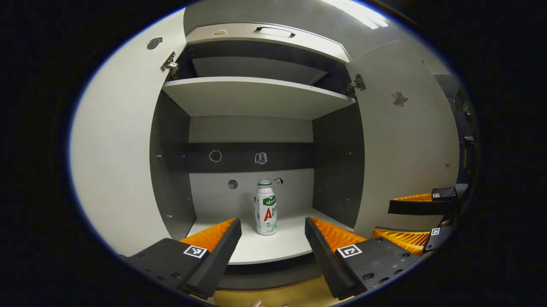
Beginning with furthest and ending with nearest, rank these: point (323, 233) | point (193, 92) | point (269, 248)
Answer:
point (269, 248)
point (193, 92)
point (323, 233)

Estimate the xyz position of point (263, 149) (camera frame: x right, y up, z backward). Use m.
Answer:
(-0.034, 0.029, -0.494)

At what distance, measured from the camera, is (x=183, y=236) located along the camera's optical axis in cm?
25.4

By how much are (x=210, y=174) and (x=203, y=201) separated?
126mm

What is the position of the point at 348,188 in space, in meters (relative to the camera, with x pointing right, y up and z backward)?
(0.233, -0.114, -0.361)

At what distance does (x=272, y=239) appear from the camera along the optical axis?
33.0cm

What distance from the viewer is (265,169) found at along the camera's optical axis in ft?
1.63

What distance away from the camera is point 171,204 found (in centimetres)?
24.5

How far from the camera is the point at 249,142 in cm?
48.3

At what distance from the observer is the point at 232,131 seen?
1.533 ft

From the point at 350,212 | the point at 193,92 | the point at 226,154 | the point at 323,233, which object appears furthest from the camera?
the point at 226,154

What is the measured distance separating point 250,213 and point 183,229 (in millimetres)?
269

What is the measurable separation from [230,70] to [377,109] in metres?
0.48

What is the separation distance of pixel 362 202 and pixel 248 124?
0.47 metres

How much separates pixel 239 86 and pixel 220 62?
0.21 m

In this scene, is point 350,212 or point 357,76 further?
point 350,212

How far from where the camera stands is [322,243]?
0.282 feet

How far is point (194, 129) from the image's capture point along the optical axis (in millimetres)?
429

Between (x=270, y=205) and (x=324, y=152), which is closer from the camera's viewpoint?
(x=270, y=205)

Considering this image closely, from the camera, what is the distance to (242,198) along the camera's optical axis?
475 millimetres

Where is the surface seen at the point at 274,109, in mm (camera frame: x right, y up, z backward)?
(9, 172, -423)

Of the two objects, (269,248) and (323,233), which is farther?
(269,248)

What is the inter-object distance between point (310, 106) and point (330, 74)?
0.19 m
